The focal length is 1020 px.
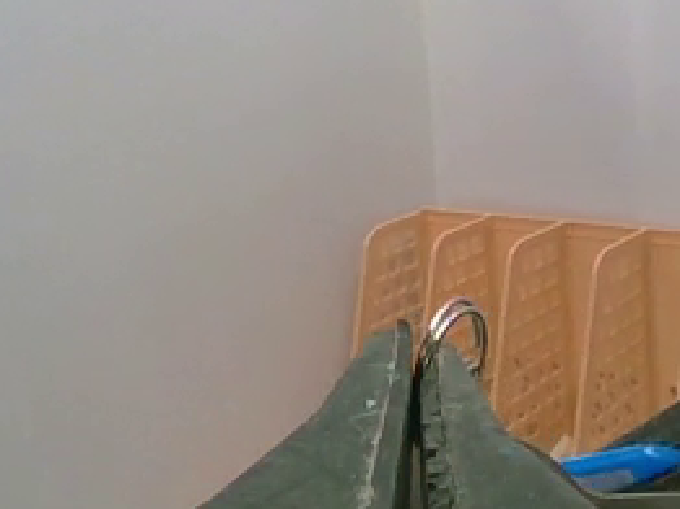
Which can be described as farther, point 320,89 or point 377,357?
point 320,89

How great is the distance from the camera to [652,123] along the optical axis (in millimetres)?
803

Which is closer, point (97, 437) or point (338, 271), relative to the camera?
point (97, 437)

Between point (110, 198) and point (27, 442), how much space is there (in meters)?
0.18

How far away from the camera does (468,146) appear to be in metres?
0.95

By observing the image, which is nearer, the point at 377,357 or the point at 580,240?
the point at 377,357

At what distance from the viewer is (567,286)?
868 millimetres

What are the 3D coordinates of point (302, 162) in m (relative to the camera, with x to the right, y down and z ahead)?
(-0.031, -0.080, 0.886)

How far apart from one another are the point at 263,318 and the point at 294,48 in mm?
230

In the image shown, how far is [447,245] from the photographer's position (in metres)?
0.89

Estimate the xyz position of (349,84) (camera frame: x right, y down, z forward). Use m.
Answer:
(0.009, -0.152, 0.912)

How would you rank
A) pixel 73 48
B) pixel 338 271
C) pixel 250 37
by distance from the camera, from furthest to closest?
pixel 338 271 > pixel 250 37 > pixel 73 48

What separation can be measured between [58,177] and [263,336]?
0.23m

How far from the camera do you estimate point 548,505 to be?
85 mm

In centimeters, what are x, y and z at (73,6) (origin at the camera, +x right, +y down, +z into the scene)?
(-18.7, -17.6, 73.6)

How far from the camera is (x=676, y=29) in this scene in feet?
2.52

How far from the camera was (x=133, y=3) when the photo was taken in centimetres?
76.7

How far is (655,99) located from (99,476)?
1.707 ft

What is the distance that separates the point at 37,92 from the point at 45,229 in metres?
0.10

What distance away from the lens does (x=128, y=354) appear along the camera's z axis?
79.0 cm

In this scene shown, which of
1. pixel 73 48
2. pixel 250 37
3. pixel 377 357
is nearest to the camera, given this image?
pixel 377 357

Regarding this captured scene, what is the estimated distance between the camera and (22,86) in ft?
2.35

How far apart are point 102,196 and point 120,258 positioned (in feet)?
0.16
